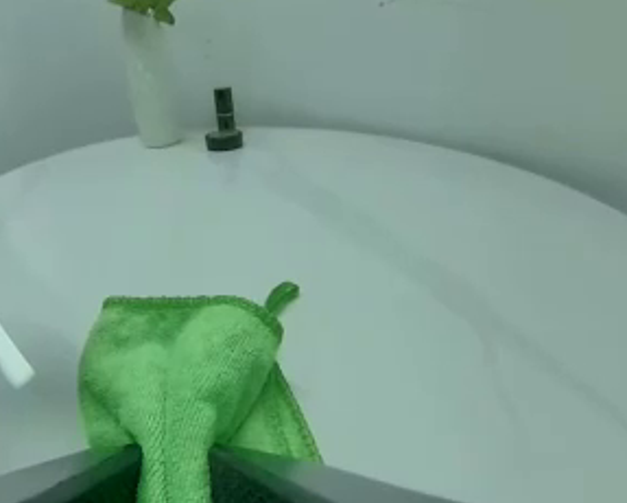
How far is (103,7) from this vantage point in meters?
0.57

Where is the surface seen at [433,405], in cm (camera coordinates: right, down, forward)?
(5.4, 6.3, 13.9)

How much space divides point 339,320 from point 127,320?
10.7 cm

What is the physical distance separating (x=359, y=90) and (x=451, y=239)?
1.011 feet

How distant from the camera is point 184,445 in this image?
0.09 m

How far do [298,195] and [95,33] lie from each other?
748 millimetres

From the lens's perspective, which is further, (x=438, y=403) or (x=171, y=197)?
(x=171, y=197)

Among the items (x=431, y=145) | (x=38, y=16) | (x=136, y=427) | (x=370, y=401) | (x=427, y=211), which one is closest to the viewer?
(x=136, y=427)

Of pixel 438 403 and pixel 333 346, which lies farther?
pixel 333 346

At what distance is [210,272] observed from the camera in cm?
20.2

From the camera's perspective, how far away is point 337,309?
0.18 metres

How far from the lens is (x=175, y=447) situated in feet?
0.28

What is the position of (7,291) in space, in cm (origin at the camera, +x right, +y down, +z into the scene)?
(-21.1, 2.4, 16.4)

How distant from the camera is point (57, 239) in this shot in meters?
0.23

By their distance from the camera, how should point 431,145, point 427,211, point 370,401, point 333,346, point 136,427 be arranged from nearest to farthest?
point 136,427 < point 370,401 < point 333,346 < point 427,211 < point 431,145

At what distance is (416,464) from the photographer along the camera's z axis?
116mm

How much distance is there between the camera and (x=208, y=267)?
0.677 feet

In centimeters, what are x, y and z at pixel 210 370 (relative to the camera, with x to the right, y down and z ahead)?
(-3.3, 4.0, 10.3)

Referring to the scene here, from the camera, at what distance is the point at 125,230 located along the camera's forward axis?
243 millimetres

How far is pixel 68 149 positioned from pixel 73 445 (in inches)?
45.33

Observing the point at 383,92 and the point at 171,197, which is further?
the point at 383,92

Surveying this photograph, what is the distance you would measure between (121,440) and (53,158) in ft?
1.93

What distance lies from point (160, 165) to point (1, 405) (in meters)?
0.34
